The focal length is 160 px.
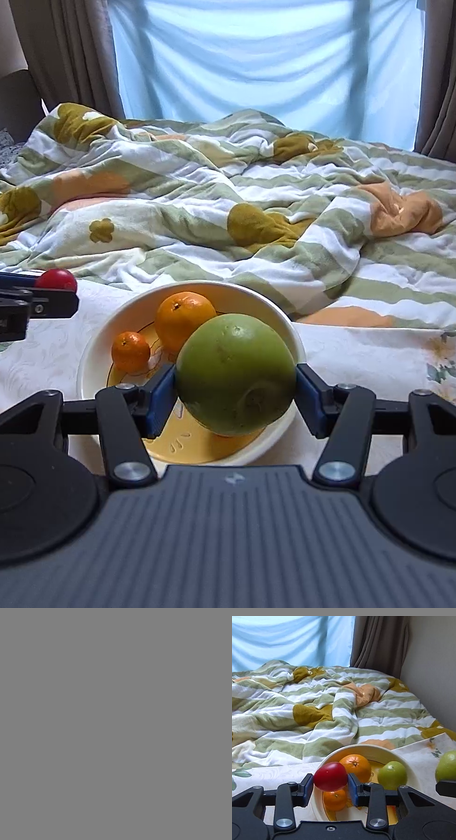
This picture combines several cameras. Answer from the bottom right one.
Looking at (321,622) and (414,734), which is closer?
(414,734)

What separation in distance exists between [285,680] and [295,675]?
84 millimetres

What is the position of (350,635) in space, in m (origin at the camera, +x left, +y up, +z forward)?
(-0.072, 0.822, 1.227)

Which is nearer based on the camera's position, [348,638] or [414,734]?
[414,734]

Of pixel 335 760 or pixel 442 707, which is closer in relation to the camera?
pixel 335 760

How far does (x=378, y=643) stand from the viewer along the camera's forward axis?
116.5cm

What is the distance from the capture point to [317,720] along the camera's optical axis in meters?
0.623

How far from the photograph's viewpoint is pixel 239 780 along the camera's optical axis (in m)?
0.234

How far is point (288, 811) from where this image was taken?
0.066 meters

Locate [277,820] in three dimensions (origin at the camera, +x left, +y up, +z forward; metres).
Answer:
(0.029, -0.041, 0.057)

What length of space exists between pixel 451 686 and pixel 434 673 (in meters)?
0.169

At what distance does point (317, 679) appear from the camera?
921 mm

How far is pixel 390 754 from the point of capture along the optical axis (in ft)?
0.962

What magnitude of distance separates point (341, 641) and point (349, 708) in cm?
88.9

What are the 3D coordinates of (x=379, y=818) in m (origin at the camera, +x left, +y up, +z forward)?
(-0.017, -0.041, 0.063)

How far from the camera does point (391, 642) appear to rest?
1159 mm

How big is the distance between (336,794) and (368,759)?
0.114 m

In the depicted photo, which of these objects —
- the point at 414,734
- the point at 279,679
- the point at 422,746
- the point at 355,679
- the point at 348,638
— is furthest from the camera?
the point at 348,638

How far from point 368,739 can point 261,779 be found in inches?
16.67

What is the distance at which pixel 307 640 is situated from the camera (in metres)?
1.148

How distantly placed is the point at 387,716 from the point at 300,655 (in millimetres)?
922

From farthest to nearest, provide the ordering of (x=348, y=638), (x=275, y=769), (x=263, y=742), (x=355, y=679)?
1. (x=348, y=638)
2. (x=355, y=679)
3. (x=263, y=742)
4. (x=275, y=769)

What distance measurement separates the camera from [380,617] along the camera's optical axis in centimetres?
98.1
